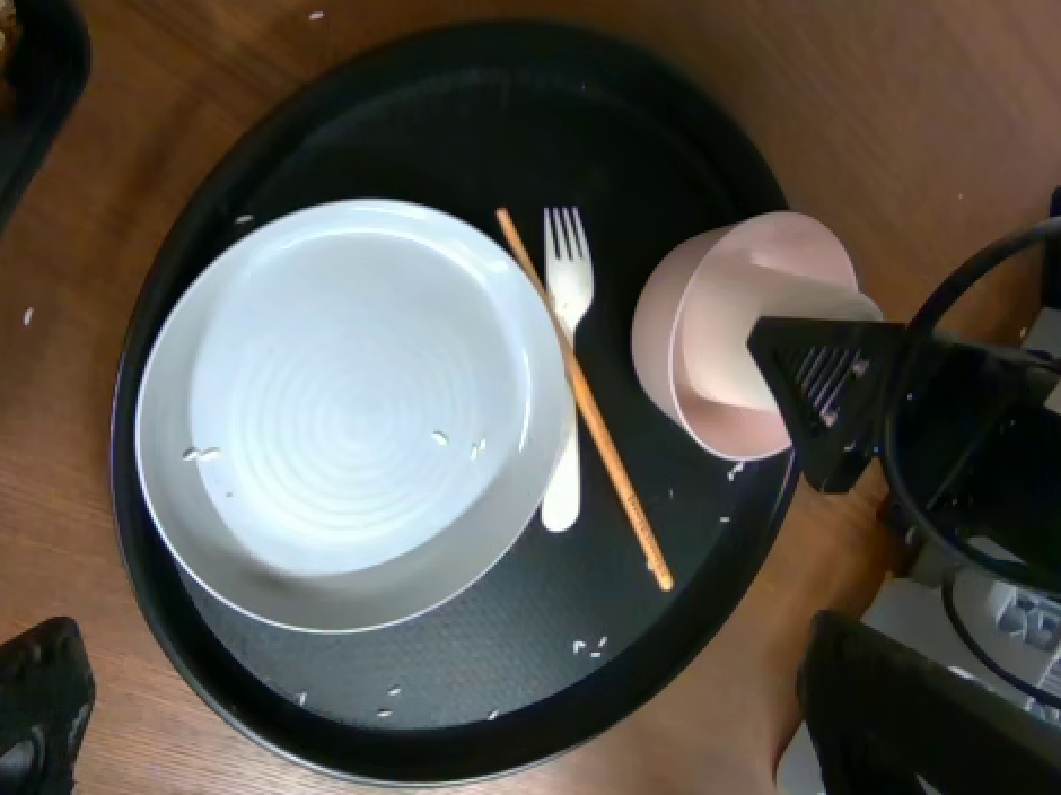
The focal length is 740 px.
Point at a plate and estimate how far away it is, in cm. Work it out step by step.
Pixel: (355, 405)
Edge pixels: (142, 485), (555, 347)
Apparent size = √((555 − 142)² + (485 − 347)²) = 435 px
Physical size ≈ 18.7 cm
Depth = focal length × physical size ÷ apparent size = 740 × 18.7 ÷ 435 = 31.8 cm
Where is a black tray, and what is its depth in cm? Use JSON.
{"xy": [522, 114], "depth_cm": 32.4}
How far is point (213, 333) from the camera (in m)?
0.290
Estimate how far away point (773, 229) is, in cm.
34.4
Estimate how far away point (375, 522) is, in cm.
34.1
